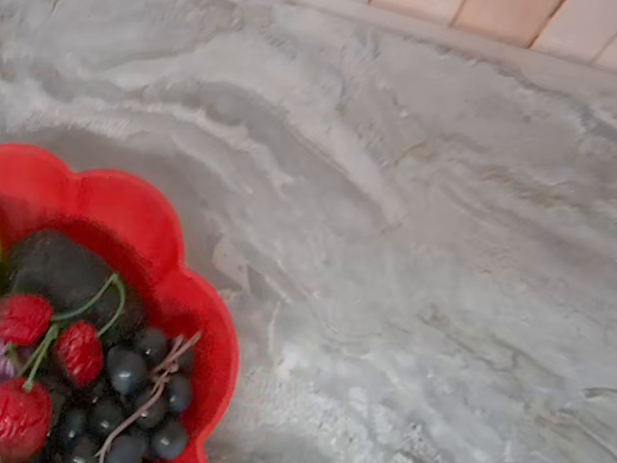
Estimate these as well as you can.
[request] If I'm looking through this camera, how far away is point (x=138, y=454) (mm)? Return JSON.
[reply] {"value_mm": 277}
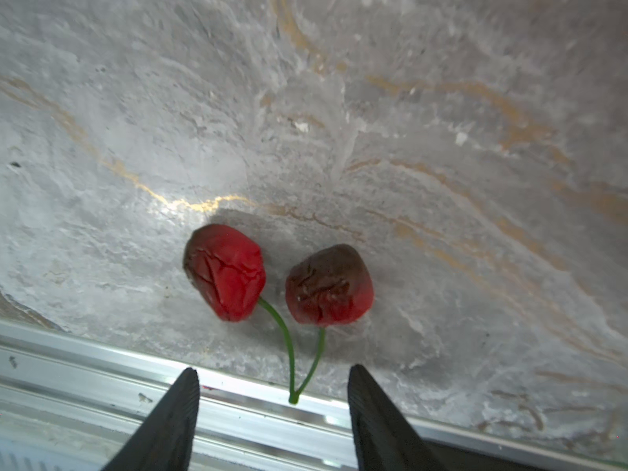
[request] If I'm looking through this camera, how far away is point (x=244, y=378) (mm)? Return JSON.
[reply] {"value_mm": 123}
